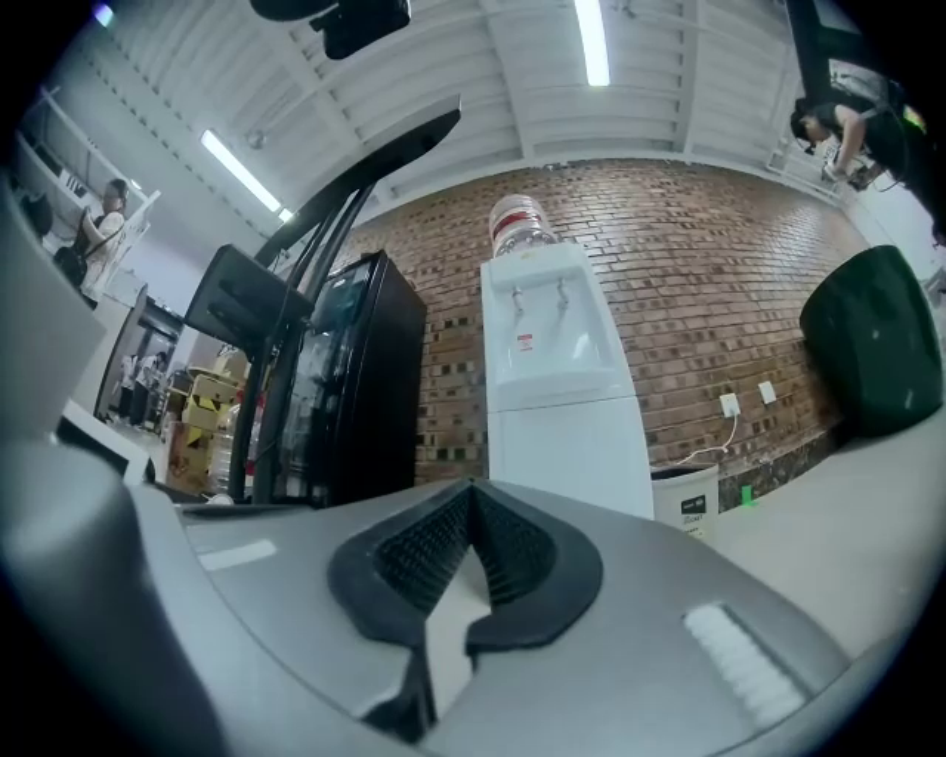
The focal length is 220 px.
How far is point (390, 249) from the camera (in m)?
1.46
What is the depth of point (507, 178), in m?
1.42
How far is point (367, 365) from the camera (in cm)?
63.9
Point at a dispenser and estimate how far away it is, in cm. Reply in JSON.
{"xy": [569, 398], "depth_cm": 40.3}
